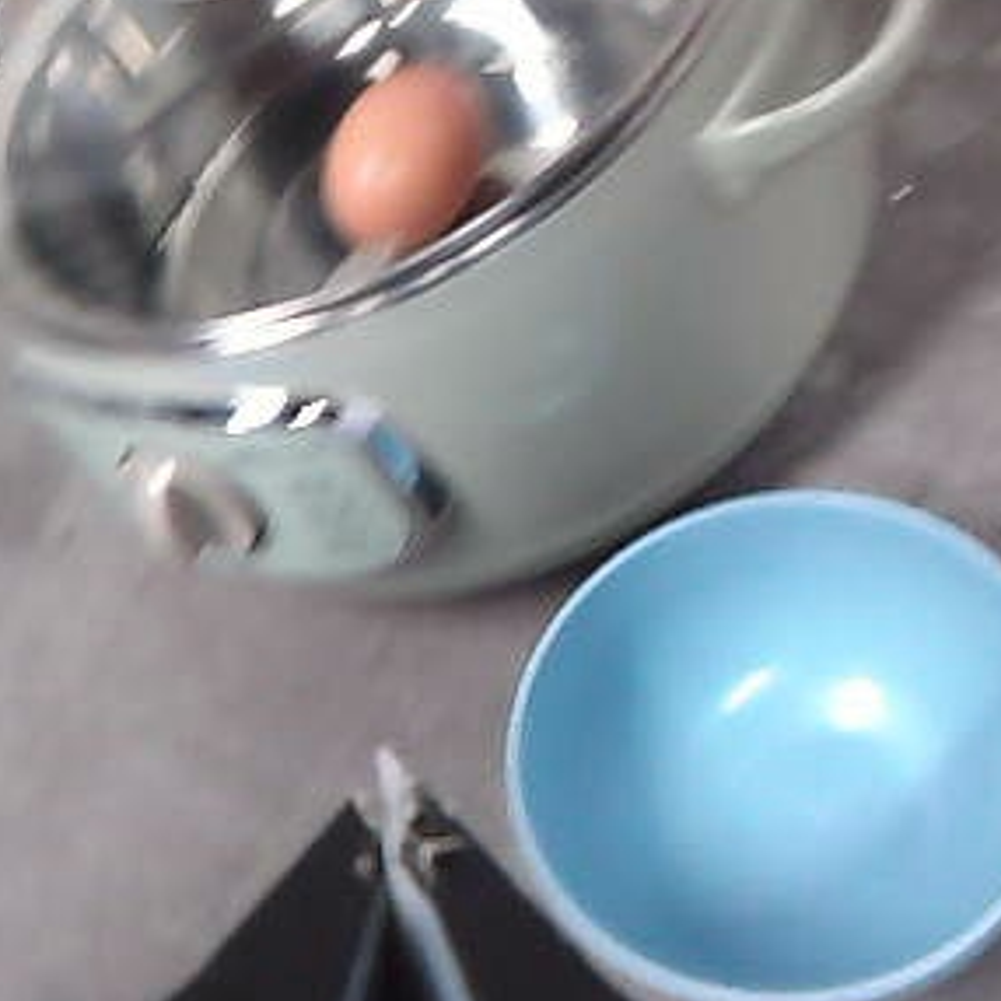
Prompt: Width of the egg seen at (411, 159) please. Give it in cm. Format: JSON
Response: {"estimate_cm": 4.4}

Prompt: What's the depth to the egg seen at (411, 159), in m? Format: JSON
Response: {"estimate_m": 0.439}

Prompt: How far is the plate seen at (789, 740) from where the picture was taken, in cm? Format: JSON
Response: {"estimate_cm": 38.0}

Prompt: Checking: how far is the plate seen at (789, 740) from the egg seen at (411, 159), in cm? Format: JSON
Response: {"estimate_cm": 18.8}

